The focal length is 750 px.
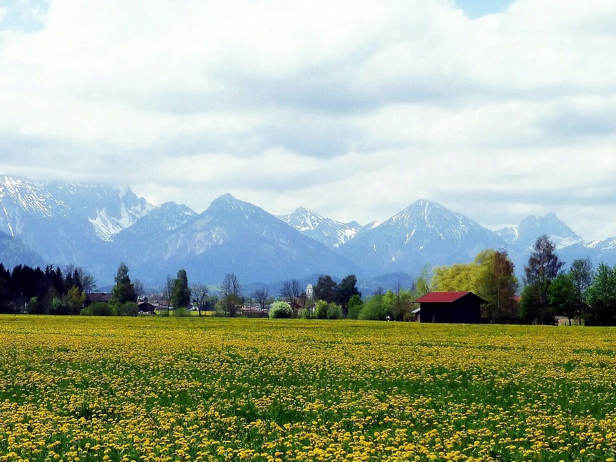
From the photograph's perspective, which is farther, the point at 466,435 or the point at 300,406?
the point at 300,406

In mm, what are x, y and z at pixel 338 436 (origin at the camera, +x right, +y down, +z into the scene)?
(689, 4751, 17364)

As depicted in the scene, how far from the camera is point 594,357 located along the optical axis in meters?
42.8

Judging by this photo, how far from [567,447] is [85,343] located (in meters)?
35.3

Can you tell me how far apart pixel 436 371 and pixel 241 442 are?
1741 centimetres

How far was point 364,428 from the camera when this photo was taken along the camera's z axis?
750 inches

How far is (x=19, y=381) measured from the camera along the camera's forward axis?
25842 mm

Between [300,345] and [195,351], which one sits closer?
[195,351]

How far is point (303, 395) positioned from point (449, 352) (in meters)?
20.8

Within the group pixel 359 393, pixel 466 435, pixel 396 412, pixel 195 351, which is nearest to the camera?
pixel 466 435

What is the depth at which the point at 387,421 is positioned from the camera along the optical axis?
19761mm

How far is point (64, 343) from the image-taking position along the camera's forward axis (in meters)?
45.6

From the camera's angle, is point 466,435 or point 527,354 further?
point 527,354

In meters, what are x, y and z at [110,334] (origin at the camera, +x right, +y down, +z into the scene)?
(-15.91, 8.37, 59.41)

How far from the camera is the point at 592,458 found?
635 inches

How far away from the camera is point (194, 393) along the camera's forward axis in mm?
24050

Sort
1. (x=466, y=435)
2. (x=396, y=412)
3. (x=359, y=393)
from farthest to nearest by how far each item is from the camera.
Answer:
(x=359, y=393) → (x=396, y=412) → (x=466, y=435)

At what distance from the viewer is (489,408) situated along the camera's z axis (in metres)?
22.0

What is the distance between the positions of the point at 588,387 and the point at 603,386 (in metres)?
0.72

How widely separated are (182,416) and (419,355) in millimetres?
23250

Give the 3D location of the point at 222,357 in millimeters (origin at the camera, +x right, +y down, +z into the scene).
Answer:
(-4334, 6381, 37336)

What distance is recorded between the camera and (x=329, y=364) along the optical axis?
34283mm

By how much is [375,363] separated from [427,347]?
46.9 feet
